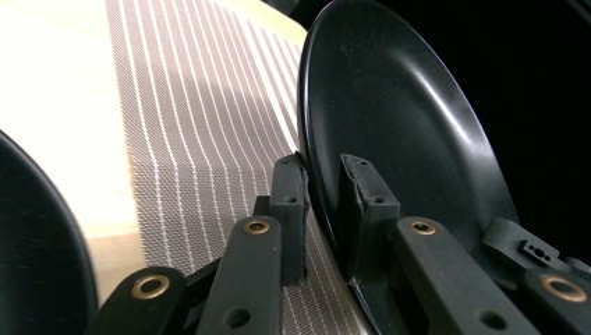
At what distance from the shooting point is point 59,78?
0.175 metres

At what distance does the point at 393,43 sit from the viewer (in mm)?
209

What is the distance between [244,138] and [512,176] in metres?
0.210

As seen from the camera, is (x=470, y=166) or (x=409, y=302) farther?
(x=470, y=166)

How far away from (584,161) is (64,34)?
351 millimetres

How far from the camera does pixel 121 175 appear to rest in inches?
6.77

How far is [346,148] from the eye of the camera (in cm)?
16.3

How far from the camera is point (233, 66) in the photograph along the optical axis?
306 millimetres

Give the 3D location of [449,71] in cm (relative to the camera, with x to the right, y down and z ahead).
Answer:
(11.6, -7.2, 22.8)

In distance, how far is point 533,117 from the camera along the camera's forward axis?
0.724ft

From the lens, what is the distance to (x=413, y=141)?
20.2 centimetres

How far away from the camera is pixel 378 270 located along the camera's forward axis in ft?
0.262

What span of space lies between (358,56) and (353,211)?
5.31 inches

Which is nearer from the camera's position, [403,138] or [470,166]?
[403,138]

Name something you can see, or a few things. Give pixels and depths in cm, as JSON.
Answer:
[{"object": "mat", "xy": [195, 126], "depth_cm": 22.9}, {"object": "plate", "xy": [406, 117], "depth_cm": 20.5}]

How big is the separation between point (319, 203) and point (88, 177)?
134 millimetres

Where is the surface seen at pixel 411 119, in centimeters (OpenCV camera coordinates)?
(8.0, -3.3, 20.7)

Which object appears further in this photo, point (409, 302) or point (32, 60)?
point (32, 60)
